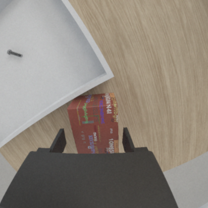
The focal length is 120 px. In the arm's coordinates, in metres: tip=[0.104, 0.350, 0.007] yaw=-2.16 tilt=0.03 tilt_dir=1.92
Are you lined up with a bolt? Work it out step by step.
Bolt: pixel (14, 53)
Going straight down, the gripper lands at: (95, 120)
Gap right in the image ~ -0.123 m
Gap up in the image ~ 0.119 m
Image right, in the arm's axes = (cos(yaw), sin(yaw)) = (cos(-2.16), sin(-2.16)) = (-0.556, -0.831)
Image up, in the arm's axes = (-sin(yaw), cos(yaw)) = (0.831, -0.556)
Move = gap right * image right + gap up * image up = -0.123 * (-0.556, -0.831) + 0.119 * (0.831, -0.556) = (0.167, 0.036) m
Goal = tip + move = (0.104, 0.350) + (0.167, 0.036) = (0.271, 0.386) m
Length of the move = sqrt(0.167**2 + 0.036**2) = 0.171 m
Lined up (within 0.02 m)? 0.171 >= 0.02, so no
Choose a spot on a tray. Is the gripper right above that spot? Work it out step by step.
Tray: pixel (28, 77)
Going straight down, the gripper lands at: (95, 120)
Gap right in the image ~ -0.102 m
Gap up in the image ~ 0.076 m
Image right, in the arm's axes = (cos(yaw), sin(yaw)) = (cos(-2.16), sin(-2.16)) = (-0.556, -0.831)
Image up, in the arm's axes = (-sin(yaw), cos(yaw)) = (0.831, -0.556)
Move = gap right * image right + gap up * image up = -0.102 * (-0.556, -0.831) + 0.076 * (0.831, -0.556) = (0.120, 0.043) m
Goal = tip + move = (0.104, 0.350) + (0.120, 0.043) = (0.224, 0.393) m
Length of the move = sqrt(0.120**2 + 0.043**2) = 0.127 m
Lined up (within 0.02 m)? 0.127 >= 0.02, so no
